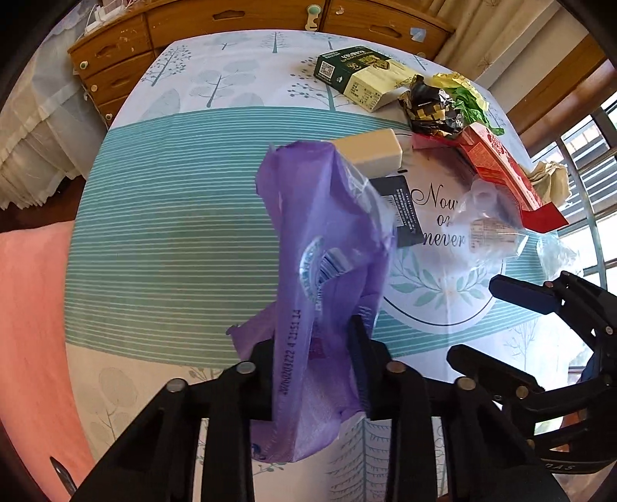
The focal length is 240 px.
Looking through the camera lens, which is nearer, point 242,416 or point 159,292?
point 242,416

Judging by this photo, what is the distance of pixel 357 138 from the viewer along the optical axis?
0.485ft

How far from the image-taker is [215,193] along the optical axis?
0.163 metres

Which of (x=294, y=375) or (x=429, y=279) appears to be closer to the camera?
(x=294, y=375)

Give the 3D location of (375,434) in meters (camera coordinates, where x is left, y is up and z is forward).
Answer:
(-0.043, -0.128, 0.142)

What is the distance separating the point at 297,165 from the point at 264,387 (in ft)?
0.240

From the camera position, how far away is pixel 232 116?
0.598 feet

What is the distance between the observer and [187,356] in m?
0.135

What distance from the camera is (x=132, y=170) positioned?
155mm

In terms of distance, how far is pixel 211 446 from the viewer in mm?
42

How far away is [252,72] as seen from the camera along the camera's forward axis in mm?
202

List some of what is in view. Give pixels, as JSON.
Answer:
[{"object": "pink cushion", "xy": [30, 309]}, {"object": "crumpled purple plastic bag", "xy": [328, 239]}]

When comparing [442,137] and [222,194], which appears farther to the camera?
[442,137]

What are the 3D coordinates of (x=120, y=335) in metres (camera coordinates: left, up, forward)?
(0.149, -0.053, 0.127)

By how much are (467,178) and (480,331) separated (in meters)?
0.163

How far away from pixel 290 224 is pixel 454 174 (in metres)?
0.226

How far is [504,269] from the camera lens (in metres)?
0.197

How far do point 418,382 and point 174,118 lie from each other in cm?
27.7
